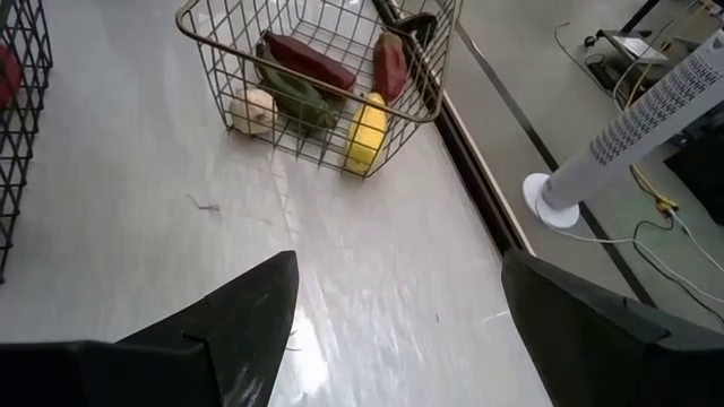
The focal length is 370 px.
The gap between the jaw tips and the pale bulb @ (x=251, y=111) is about 315 mm.
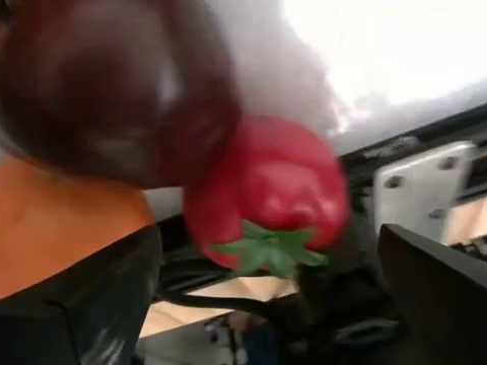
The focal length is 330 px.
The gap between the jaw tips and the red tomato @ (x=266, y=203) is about 13 mm.
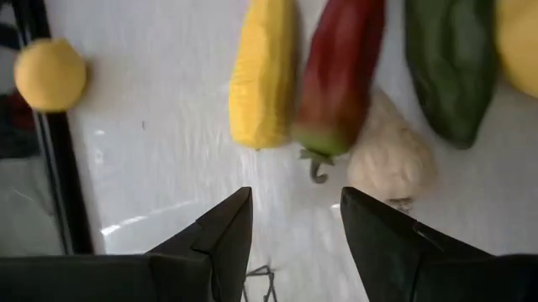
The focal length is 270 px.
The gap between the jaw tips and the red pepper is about 80 mm.
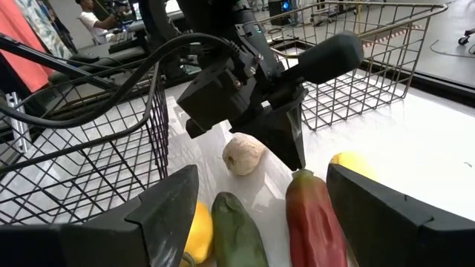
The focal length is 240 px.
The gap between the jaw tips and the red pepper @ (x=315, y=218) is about 116 mm.
